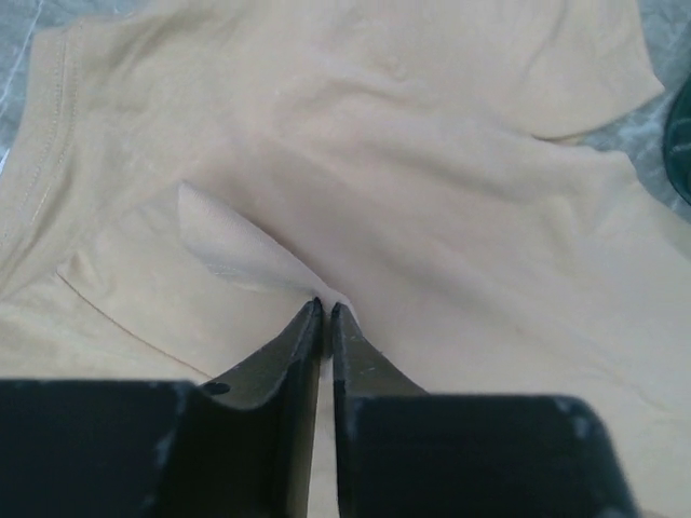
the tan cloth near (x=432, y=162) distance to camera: 0.259 m
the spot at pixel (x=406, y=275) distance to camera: 0.270 m
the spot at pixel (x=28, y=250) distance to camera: 0.226 m
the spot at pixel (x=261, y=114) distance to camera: 0.235 m
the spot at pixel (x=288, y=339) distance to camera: 0.107 m
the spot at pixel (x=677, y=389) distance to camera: 0.332 m
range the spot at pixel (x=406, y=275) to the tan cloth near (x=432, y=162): 0.072 m
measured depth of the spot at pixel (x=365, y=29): 0.237 m
